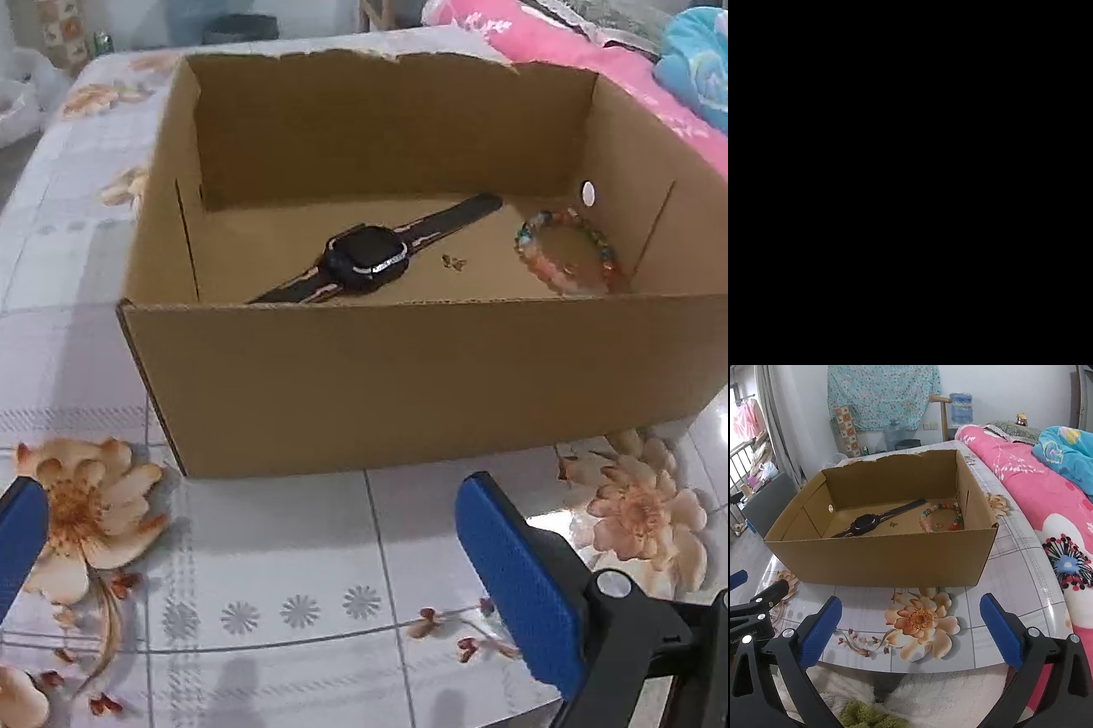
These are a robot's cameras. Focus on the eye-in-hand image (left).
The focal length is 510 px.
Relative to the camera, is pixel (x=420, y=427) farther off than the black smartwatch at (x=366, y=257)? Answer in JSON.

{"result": false}

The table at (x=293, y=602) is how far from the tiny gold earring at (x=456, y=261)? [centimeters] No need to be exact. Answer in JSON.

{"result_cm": 23}

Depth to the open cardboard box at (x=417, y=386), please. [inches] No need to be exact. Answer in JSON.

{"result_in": 7}

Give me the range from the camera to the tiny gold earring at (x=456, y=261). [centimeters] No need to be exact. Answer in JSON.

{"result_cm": 32}

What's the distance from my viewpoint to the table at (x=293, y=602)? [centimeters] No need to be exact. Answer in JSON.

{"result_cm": 19}

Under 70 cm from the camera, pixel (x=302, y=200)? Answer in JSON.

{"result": true}

